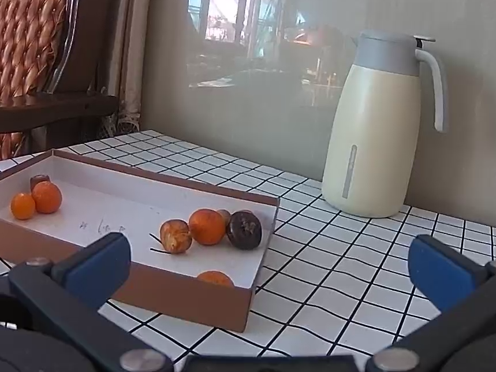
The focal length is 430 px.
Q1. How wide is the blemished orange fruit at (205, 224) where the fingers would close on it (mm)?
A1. Roughly 40 mm.

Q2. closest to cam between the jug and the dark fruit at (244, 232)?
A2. The dark fruit.

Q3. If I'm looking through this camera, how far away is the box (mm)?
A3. Roughly 544 mm.

